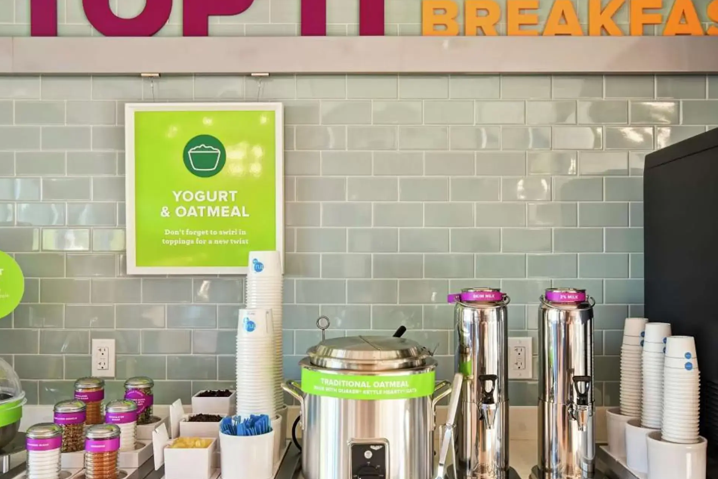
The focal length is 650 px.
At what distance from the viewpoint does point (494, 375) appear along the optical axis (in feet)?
5.21

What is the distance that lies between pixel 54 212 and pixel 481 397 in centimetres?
146

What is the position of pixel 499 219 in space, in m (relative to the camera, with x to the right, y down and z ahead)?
(0.45, -0.06, 2.07)

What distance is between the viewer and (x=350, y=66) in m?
2.06

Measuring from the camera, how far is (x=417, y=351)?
154 cm

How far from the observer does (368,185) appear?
2.09 m

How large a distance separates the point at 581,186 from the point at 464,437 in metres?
0.92

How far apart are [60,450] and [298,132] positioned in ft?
3.72

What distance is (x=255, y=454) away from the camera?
1521 millimetres

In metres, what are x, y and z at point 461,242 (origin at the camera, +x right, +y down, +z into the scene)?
(0.33, 0.01, 2.08)

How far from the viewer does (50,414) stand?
206 centimetres

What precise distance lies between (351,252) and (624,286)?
2.88ft

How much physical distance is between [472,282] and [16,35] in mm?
1658

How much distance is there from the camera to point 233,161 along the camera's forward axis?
2.08m

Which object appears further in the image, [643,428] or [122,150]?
[122,150]

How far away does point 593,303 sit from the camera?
170 cm

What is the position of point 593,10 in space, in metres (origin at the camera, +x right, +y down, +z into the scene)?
(0.74, -0.72, 2.08)

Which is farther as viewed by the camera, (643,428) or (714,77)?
(714,77)

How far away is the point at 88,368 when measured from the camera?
6.86ft

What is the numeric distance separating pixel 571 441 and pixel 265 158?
47.9 inches

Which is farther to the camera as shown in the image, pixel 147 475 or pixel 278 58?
pixel 278 58
